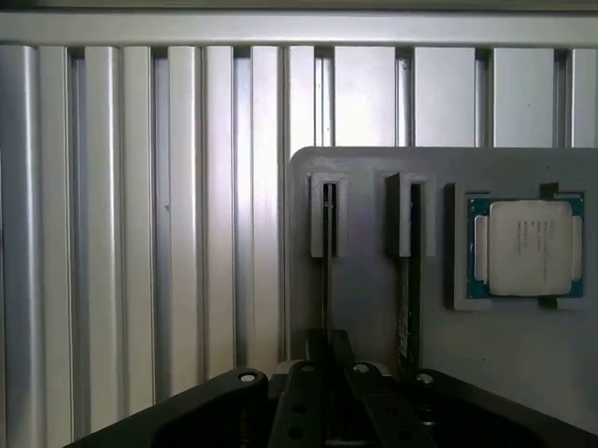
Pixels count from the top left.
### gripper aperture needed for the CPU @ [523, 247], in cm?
5.1

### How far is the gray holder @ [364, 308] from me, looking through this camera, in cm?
17.3

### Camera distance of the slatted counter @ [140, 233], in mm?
178

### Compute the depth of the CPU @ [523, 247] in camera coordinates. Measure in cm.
16.0

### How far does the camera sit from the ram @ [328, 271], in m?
0.160

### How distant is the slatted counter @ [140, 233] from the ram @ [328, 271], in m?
0.093

